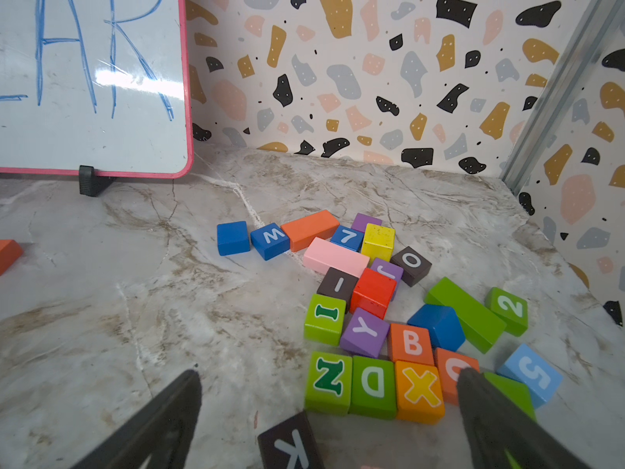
- After a 0.03 meters push forward along its pointing axis, is the end effector still shy of the cube @ column 373, row 382? Return a boolean.
- true
- What planar nudge makes the fingers point straight at the whiteboard @ column 76, row 86? Measure in m. Reply in plain English.
- Centering the claw on the whiteboard @ column 76, row 86 means moving it 0.286 meters to the left and 0.093 meters up.
- What direction, left or right, puts the gripper in line with the cube @ column 373, row 382? Reply in plain English.
- To center on the cube @ column 373, row 382, the arm must translate right.
